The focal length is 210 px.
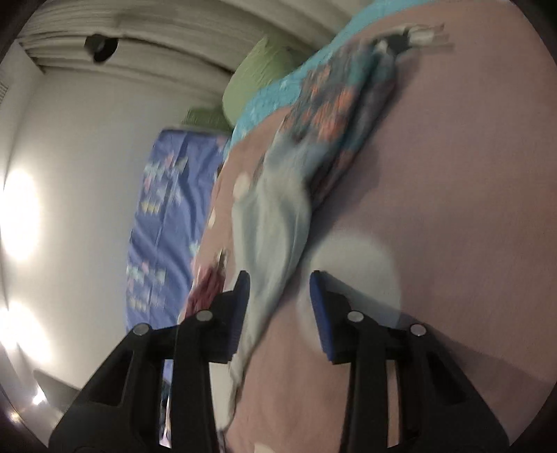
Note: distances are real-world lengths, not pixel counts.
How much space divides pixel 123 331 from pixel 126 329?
0.09m

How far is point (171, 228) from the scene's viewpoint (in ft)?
3.24

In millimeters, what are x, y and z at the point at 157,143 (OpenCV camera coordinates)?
(-665, -424, 982)

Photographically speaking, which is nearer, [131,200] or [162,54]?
[162,54]

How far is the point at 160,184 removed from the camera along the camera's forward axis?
98.6 cm

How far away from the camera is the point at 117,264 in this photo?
1.04 metres

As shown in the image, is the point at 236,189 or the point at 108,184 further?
the point at 108,184

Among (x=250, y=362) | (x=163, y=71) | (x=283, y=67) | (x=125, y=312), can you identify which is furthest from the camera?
(x=125, y=312)

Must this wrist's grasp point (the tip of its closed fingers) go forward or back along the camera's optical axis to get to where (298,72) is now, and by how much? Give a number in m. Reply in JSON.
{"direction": "forward", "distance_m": 0.292}

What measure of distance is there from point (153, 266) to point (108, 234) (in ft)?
1.38

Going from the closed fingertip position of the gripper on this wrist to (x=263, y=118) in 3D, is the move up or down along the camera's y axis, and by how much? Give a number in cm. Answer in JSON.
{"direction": "up", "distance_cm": 30.1}

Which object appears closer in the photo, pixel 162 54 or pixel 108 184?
pixel 162 54

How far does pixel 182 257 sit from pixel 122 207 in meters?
0.55

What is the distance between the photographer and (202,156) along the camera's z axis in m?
0.95

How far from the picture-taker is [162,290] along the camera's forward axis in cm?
98.2

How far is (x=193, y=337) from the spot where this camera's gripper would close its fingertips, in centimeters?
7.3

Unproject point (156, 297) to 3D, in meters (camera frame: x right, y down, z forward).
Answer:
(-0.670, 0.420, 0.982)

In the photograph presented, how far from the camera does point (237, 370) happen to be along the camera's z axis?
0.597ft

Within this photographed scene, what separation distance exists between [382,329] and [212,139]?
1044mm

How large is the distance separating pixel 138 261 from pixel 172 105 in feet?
3.26

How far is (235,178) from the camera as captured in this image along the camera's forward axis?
0.57m

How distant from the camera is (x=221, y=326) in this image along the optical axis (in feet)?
0.24

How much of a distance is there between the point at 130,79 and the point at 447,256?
5.247ft

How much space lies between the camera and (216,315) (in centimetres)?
7.9

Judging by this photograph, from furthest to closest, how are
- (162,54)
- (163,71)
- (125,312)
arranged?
(125,312) → (163,71) → (162,54)

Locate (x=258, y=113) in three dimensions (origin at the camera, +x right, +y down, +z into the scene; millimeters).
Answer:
(-55, -291, 531)

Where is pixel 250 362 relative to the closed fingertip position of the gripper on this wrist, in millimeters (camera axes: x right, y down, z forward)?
(-29, 102, 46)
